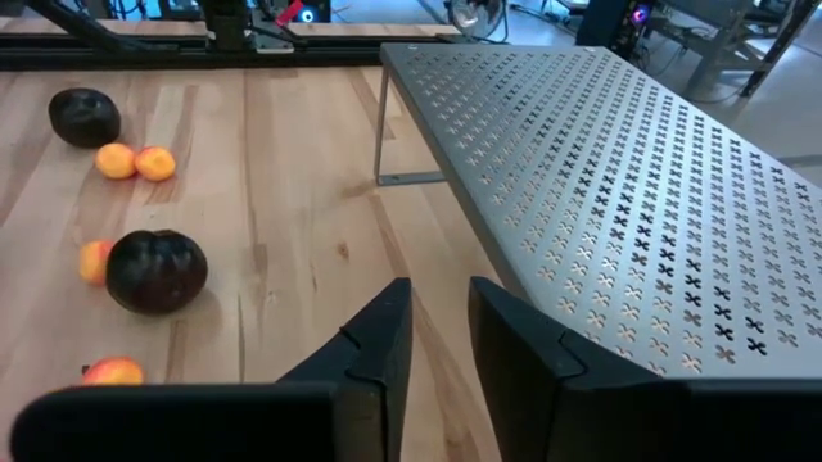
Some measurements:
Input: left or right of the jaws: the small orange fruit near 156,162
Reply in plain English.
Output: The lateral correction needed for the small orange fruit near 156,162 is to the left.
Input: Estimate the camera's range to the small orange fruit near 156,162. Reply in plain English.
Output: The distance from the camera to the small orange fruit near 156,162 comes out to 38.2 centimeters.
